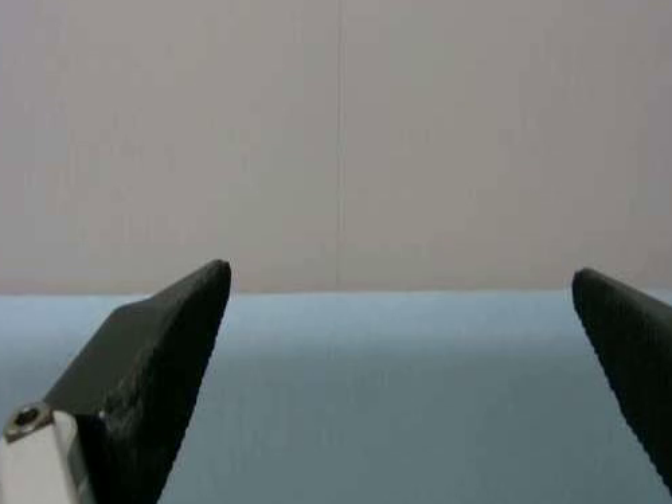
Report the depth value at the surface at (338,71).
23 inches from the camera.
I'd like the distance from the camera to the surface at (333,190).
Depth: 24 inches.
Distance of the surface at (338,71) relative to the surface at (597,15)?
Around 14 inches, point to point.
Tell me how far into the scene the surface at (649,19) sits, measured from the camera.
I'd say 23 inches.
What distance separates the surface at (304,121) from the camera?
I'd say 23 inches.
The surface at (333,190) to the surface at (649,19), how far?
Looks like 18 inches.
Can you see whether the surface at (246,278) or the surface at (411,473) is farther from the camera?
The surface at (246,278) is further away.
Along the viewing direction, how far away is the surface at (597,15)?
Its depth is about 23 inches.
